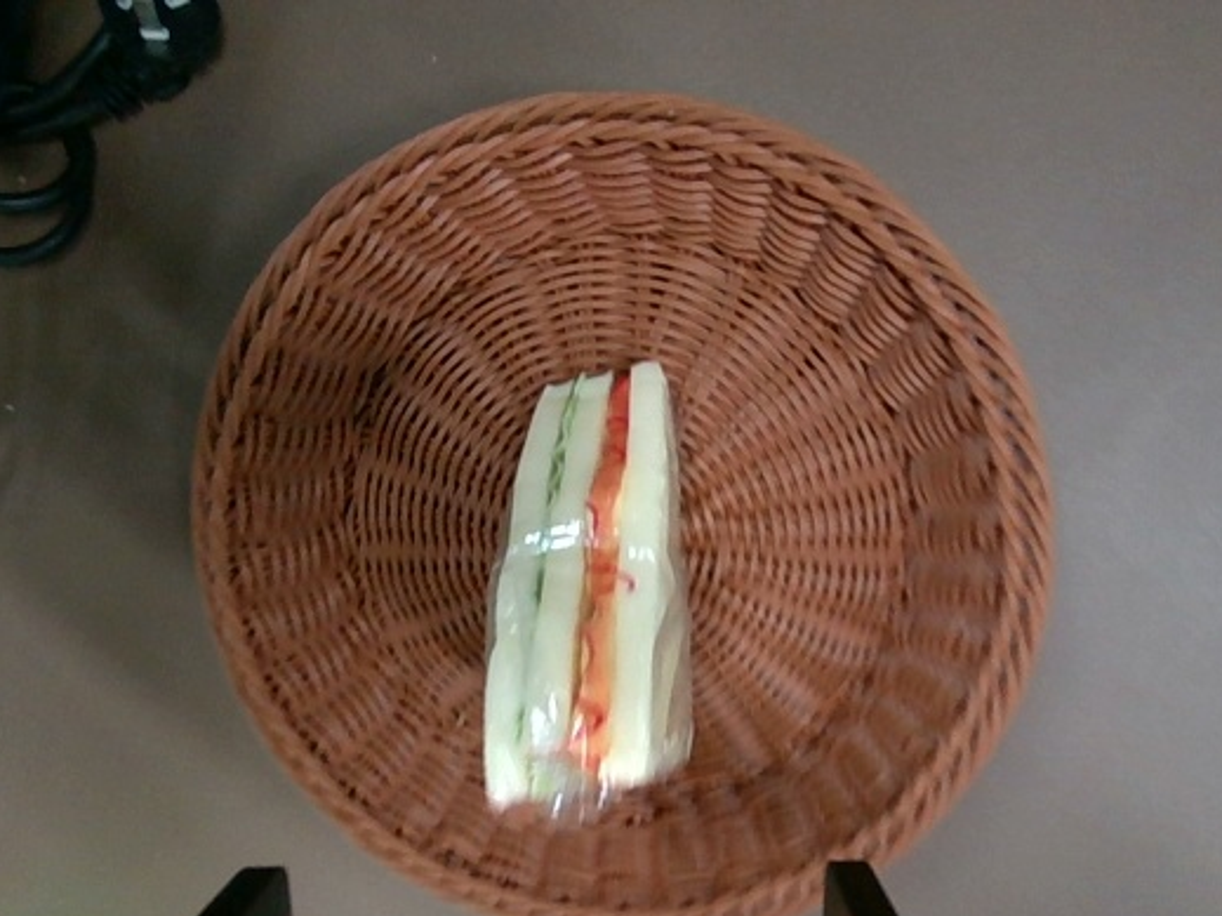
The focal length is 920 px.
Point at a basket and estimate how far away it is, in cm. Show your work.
Position in the image: (858, 472)
Opposite edges: (191, 518), (1051, 518)
Apparent size = 1051 - 191 = 860 px
Physical size ≈ 29.0 cm
Depth = focal length × physical size / apparent size = 920 × 29.0 / 860 = 31.0 cm
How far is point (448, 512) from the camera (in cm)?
35.4
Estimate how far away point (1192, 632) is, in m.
0.349
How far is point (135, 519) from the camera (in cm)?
38.1
